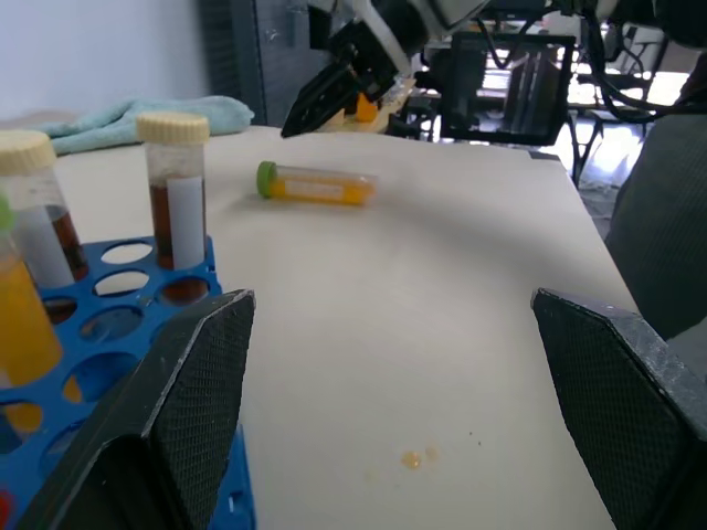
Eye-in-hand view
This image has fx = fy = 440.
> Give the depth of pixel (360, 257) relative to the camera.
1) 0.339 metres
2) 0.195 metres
1) 0.339 metres
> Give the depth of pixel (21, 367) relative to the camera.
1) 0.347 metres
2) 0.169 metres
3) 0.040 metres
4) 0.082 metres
2) 0.169 metres
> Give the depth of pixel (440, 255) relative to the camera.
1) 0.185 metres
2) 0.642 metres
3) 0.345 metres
3) 0.345 metres
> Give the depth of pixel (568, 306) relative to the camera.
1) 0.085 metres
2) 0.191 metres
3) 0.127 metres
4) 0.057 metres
1) 0.085 metres
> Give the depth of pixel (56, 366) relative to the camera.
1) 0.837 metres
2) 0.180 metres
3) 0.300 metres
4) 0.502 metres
2) 0.180 metres
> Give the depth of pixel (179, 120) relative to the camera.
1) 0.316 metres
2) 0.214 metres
2) 0.214 metres
